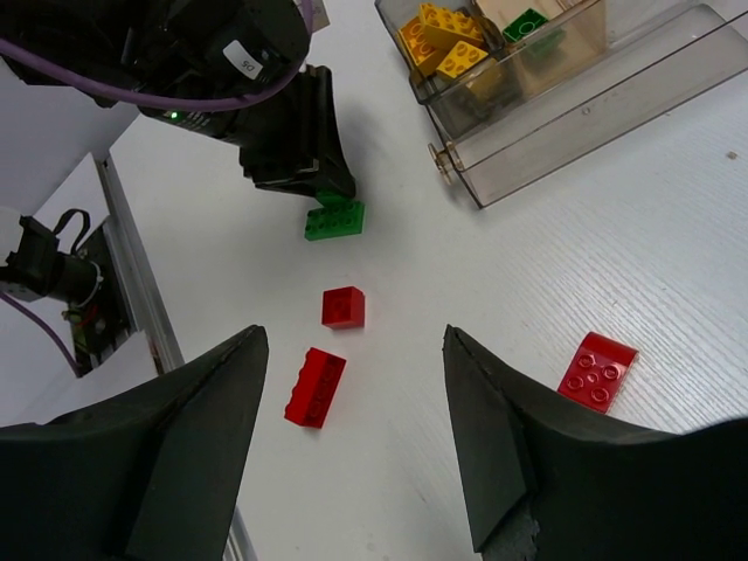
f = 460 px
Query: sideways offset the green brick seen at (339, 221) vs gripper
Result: left: 3.0 cm
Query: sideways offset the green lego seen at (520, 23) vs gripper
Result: right: 13.6 cm
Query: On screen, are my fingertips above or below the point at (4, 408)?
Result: above
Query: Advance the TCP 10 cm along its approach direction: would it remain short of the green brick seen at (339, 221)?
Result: yep
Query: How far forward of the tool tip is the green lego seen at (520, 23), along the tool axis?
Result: roughly 36.4 cm
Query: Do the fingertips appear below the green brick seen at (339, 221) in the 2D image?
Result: yep
